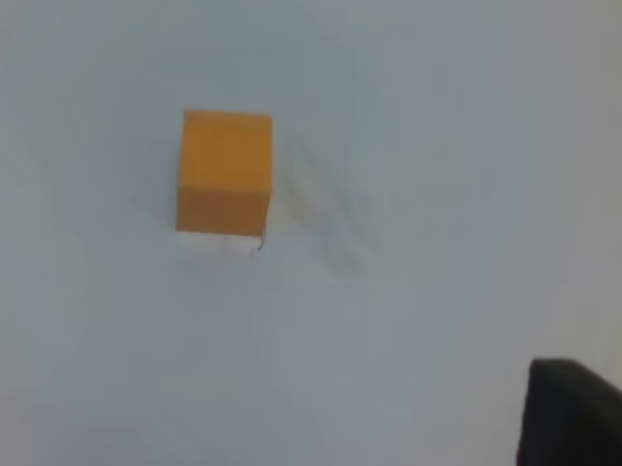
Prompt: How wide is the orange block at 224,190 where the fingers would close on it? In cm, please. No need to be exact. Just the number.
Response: 4

